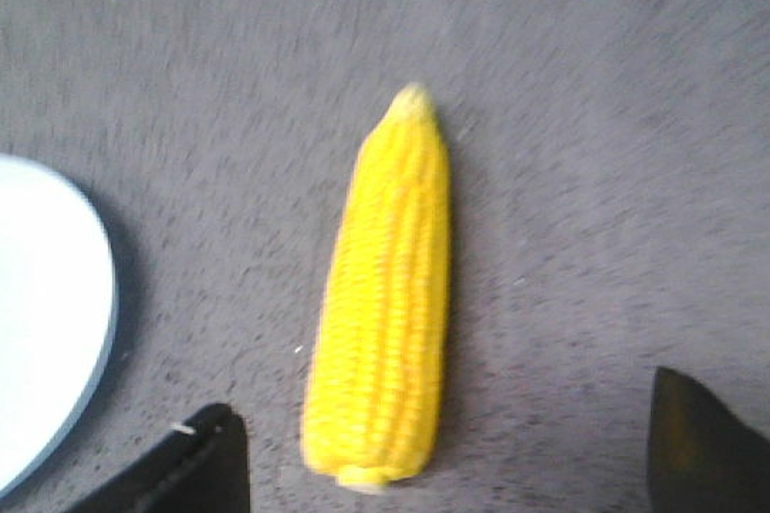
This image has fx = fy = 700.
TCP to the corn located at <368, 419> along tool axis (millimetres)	115
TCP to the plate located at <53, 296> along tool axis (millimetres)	208
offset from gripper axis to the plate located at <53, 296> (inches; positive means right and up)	(-7.4, -2.5)
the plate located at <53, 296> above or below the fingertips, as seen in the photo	above
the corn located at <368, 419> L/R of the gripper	left
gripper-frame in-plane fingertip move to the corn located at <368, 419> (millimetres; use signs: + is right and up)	(-29, -70)
